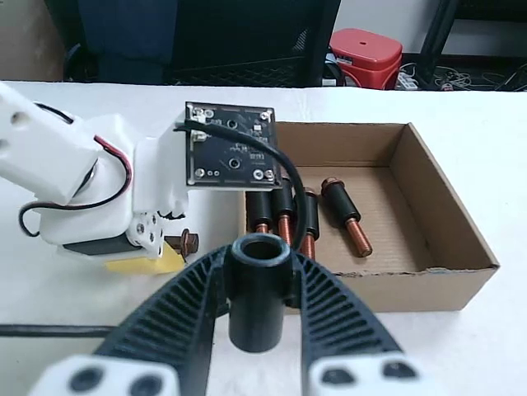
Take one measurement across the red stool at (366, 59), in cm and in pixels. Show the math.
Actual size ≈ 26.0 cm
Edges: (333, 51), (399, 67)
Size in the image = sqrt((399 - 333)^2 + (67 - 51)^2) = 68 px
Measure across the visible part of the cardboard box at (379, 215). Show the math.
Actual size ≈ 16.6 cm
Edges: (323, 124), (437, 309)
Size in the image = sqrt((437 - 323)^2 + (309 - 124)^2) = 217 px
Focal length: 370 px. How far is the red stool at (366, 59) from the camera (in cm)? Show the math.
Distance = focal length * actual size / size in the image = 370 * 26.0 / 68 = 141.5 cm
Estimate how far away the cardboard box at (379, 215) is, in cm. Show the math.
Distance = focal length * actual size / size in the image = 370 * 16.6 / 217 = 28.3 cm
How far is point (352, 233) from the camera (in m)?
0.28
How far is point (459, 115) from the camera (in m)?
0.43
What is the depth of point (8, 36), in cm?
120.1
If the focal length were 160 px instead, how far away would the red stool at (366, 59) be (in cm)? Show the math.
Distance = focal length * actual size / size in the image = 160 * 26.0 / 68 = 61.2 cm
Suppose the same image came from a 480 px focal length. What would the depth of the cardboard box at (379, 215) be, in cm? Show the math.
Distance = focal length * actual size / size in the image = 480 * 16.6 / 217 = 36.7 cm
